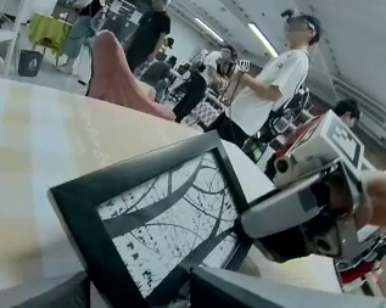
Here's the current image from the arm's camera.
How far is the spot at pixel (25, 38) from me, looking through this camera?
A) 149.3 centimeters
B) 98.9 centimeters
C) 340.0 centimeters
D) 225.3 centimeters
D
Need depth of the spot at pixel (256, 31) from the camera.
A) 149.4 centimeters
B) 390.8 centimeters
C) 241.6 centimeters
B
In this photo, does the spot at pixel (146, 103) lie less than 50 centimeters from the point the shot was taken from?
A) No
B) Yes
A
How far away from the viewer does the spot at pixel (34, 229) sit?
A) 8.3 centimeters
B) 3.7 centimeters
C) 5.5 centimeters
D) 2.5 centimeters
A
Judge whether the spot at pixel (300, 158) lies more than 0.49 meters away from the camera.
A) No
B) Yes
A
